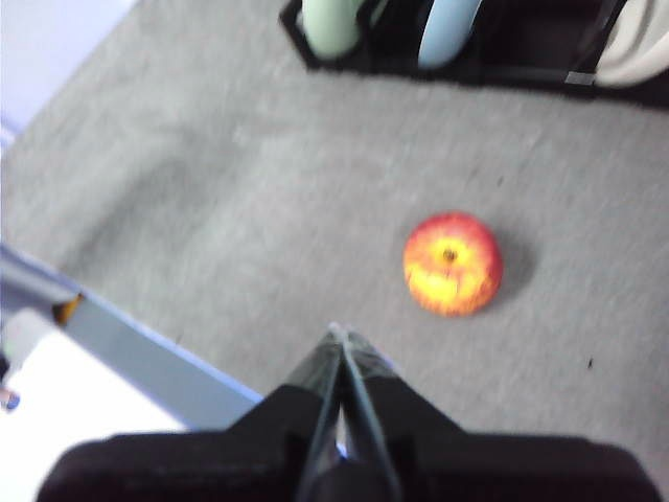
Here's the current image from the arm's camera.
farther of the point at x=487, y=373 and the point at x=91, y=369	the point at x=91, y=369
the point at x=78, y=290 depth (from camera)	540 mm
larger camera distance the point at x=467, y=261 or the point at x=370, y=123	the point at x=370, y=123
